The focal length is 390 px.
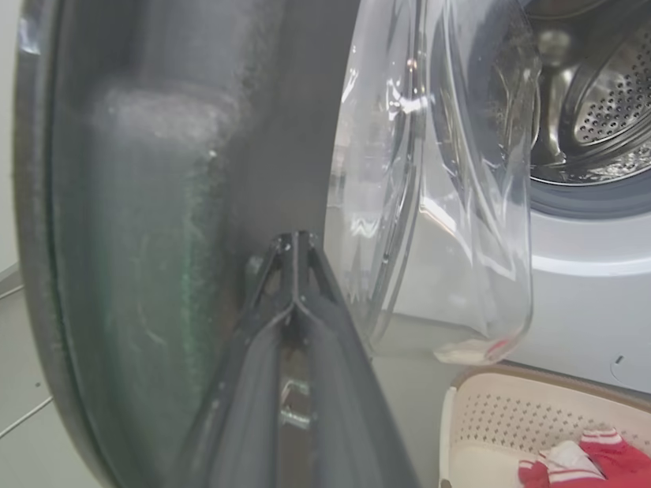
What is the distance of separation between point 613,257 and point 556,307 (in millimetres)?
109

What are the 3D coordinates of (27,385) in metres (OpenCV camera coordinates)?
(-0.548, 0.261, 0.683)

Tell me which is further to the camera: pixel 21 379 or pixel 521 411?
pixel 21 379

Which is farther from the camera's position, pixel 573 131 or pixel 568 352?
pixel 573 131

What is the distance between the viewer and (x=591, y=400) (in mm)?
524

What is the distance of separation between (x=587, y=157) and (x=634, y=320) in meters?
0.395

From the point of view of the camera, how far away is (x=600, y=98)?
764 mm

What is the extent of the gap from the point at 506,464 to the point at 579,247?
331 millimetres

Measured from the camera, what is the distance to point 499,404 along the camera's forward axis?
0.570m

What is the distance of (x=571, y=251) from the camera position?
569 millimetres

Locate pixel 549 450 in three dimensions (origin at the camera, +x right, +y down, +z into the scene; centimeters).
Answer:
(31.8, 29.4, 57.3)

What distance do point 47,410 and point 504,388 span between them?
2.406 ft

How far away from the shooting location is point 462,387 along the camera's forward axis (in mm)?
528

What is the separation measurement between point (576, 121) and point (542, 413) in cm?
59.2

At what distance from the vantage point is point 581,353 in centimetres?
65.0

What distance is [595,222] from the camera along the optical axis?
0.539 m

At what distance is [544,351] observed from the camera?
26.38 inches

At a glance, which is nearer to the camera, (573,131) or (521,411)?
(521,411)

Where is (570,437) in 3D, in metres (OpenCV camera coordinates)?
(0.337, 0.267, 0.556)

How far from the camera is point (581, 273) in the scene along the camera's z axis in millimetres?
569

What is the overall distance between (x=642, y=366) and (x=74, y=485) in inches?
34.82
